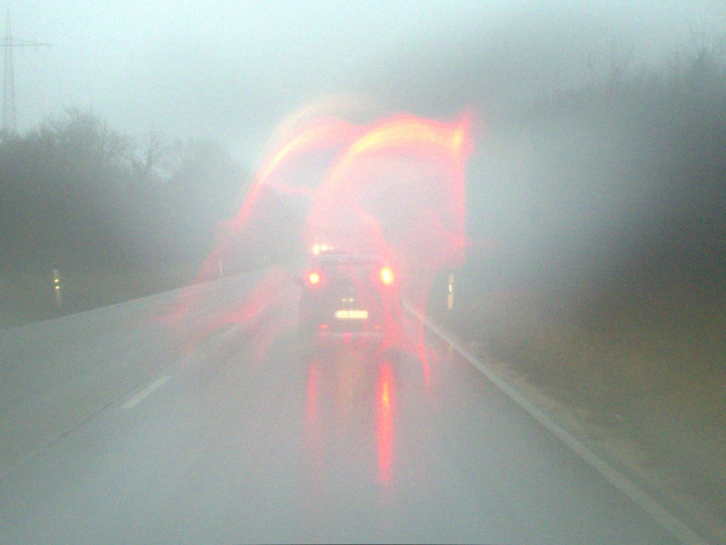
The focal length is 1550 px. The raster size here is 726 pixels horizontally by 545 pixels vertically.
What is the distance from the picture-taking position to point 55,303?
36.3m

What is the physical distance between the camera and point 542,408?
14.8 m

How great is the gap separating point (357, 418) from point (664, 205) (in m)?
12.6

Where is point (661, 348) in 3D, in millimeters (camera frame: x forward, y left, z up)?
(28633, -5497, -1390)

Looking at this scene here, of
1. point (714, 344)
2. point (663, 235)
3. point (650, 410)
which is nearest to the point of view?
point (650, 410)

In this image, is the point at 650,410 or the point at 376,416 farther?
the point at 376,416

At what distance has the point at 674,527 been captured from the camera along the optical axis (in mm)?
8669

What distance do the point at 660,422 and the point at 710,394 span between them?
2206 millimetres

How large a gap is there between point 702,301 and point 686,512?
21.2 meters

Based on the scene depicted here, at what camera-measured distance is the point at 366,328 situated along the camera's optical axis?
78.7 feet

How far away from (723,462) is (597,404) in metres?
4.24

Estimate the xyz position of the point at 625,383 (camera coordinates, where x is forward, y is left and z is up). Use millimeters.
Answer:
(18049, -3049, -1275)

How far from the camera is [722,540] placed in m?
8.63

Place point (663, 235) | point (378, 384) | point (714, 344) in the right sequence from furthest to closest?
point (663, 235) > point (714, 344) > point (378, 384)

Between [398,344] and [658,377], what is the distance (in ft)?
21.4

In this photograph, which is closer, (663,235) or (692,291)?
(692,291)

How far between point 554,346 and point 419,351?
2117 millimetres

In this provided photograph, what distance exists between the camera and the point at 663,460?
1144cm

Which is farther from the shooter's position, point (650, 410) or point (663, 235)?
point (663, 235)

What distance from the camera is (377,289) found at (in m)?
24.0

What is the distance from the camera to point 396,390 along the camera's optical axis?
23.9 meters

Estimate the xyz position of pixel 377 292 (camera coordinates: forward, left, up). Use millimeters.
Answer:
(24085, -232, -305)

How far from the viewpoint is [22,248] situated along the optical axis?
48.5 meters
